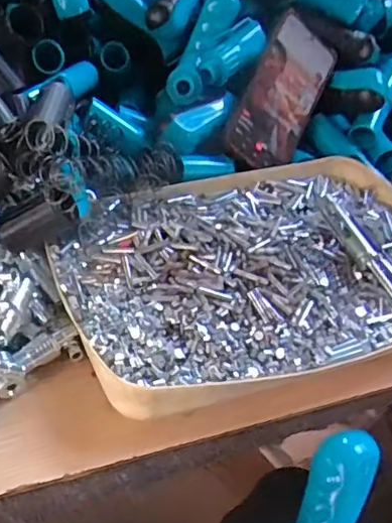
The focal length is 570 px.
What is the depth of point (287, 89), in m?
0.566
